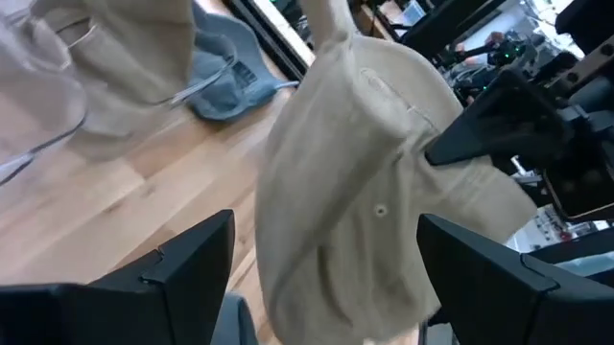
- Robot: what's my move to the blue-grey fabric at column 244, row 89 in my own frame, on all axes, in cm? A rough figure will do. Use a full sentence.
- Seen from the gripper's frame, the fingertips reach the blue-grey fabric at column 244, row 89 by moving 11 cm to the left, 2 cm up and 39 cm forward.
